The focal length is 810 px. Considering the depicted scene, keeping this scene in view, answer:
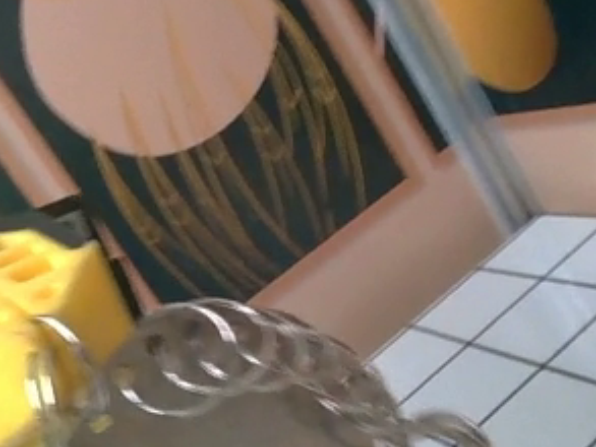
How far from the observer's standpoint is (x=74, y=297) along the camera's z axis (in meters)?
0.156

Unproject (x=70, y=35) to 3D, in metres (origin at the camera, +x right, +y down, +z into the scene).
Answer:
(-0.217, -0.178, 0.756)

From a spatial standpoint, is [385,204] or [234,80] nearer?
[234,80]

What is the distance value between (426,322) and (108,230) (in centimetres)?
33.4

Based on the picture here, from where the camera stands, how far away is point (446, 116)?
2.996 ft

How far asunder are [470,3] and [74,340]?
2.454 feet

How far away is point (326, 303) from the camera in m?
0.873

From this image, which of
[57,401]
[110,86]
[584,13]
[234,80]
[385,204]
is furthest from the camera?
[385,204]

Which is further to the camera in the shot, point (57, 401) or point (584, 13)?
point (584, 13)

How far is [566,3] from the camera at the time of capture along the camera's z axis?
724mm

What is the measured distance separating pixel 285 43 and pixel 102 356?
724 millimetres

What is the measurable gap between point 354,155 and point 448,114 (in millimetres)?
120

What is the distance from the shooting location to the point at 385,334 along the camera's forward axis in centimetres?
90.4

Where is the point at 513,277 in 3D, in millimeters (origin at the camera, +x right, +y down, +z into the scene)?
(213, 54, 813)

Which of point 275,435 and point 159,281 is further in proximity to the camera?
point 159,281

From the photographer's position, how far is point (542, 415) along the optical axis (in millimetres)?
606

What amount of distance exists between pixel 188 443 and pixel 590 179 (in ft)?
2.516

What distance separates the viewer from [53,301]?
5.92 inches

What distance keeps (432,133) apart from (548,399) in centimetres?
38.2

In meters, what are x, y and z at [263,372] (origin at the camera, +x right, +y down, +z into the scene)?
(-0.007, 0.028, 0.150)

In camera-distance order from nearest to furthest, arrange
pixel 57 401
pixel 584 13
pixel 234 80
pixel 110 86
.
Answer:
pixel 57 401 < pixel 584 13 < pixel 110 86 < pixel 234 80

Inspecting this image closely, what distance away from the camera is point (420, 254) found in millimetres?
916

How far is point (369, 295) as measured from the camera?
0.893m
